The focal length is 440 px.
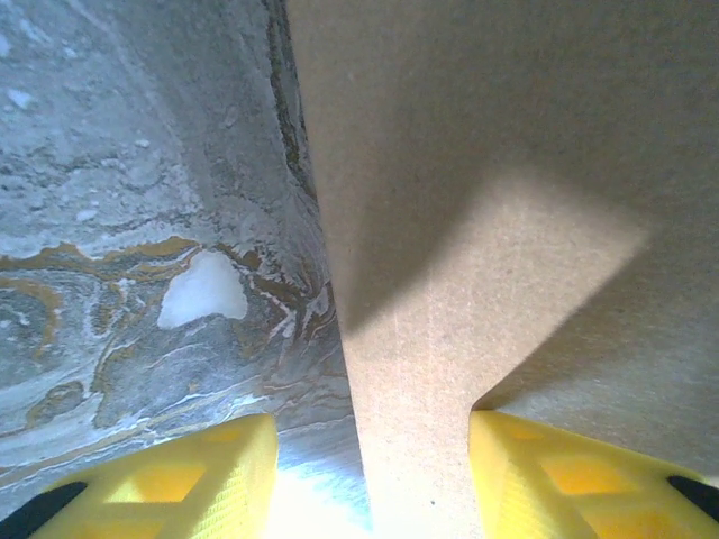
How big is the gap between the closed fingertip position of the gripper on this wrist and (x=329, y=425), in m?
0.065

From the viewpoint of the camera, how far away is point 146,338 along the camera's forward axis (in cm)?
9.0

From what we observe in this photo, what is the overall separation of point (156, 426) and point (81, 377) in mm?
23

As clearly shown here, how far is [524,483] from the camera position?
6.3cm

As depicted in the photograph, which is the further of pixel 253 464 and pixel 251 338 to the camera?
pixel 251 338

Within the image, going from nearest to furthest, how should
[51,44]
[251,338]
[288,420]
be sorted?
[51,44]
[251,338]
[288,420]

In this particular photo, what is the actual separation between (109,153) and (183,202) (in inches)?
0.62

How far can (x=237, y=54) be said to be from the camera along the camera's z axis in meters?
0.082

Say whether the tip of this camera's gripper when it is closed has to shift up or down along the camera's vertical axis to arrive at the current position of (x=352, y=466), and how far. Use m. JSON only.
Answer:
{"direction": "down", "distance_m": 0.044}

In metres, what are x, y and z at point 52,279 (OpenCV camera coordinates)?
(-0.052, 0.001, 0.073)

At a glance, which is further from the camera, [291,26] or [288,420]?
[288,420]

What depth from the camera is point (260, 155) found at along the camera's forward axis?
9.4cm

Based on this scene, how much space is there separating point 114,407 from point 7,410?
0.71 inches

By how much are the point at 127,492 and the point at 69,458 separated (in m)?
0.033

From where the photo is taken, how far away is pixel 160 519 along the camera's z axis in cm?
5.7

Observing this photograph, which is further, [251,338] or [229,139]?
[251,338]

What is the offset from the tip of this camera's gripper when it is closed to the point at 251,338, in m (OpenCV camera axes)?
(-0.030, -0.018, 0.018)

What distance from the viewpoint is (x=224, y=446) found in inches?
2.96

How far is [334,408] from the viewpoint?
151 mm

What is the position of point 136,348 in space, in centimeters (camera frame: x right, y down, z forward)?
(-4.6, 1.6, 8.9)

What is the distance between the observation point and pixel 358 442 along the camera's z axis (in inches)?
6.81

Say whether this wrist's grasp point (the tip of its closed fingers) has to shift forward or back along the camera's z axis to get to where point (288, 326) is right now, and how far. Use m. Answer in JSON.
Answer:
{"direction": "forward", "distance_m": 0.026}

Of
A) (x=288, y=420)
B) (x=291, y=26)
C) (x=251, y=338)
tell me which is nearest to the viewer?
(x=291, y=26)

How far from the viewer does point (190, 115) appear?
0.080 metres

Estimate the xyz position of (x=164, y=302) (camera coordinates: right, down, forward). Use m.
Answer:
(-0.041, 0.007, 0.090)
